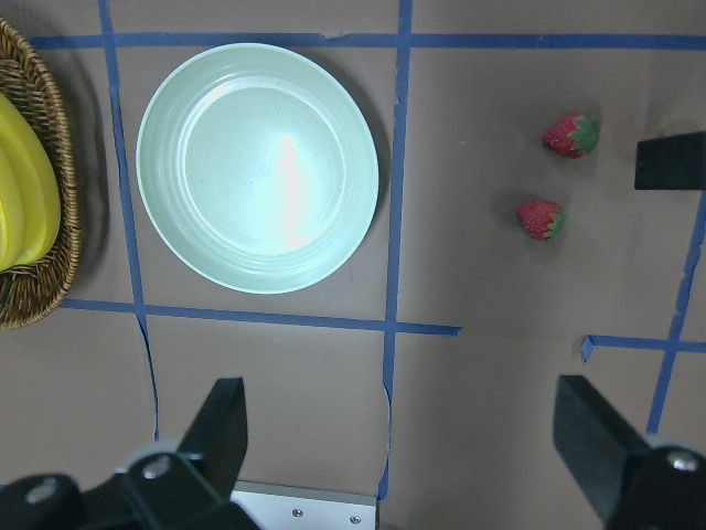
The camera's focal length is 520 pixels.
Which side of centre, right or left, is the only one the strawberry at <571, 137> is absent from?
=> left
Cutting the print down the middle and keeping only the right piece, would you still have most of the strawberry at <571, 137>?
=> yes
